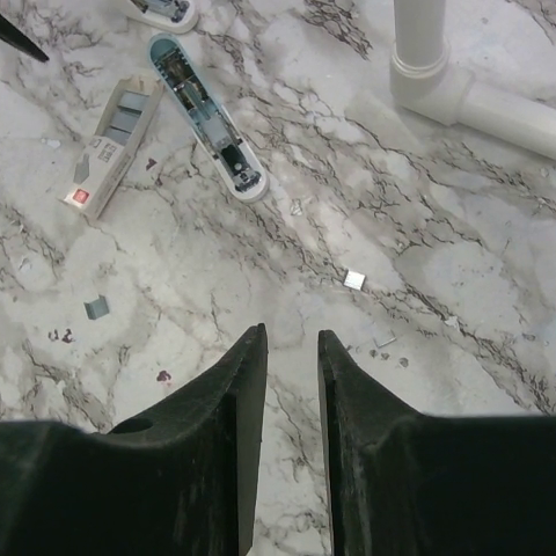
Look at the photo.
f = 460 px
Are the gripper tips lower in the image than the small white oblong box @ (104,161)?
Yes.
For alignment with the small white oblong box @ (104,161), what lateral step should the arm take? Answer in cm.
13.5 cm to the left.
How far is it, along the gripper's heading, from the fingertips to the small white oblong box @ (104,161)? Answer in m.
Approx. 0.186 m.
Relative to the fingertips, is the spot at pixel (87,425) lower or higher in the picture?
Lower.
